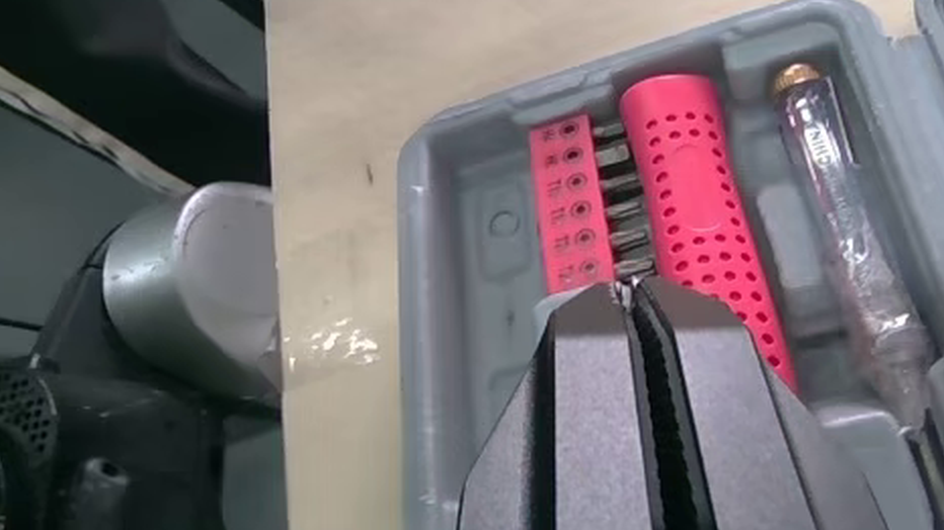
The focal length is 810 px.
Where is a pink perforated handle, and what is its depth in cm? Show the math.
Pixel: (705, 249)
Edge pixels: (654, 252), (746, 226)
Size in the image = √((746 − 654)² + (252 − 226)²) = 96 px
Actual size ≈ 2.0 cm
Distance = focal length × actual size / size in the image = 810 × 2.0 / 96 = 16.9 cm
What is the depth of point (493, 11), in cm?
24.7
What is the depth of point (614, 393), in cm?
7.0
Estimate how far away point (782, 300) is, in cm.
16.8
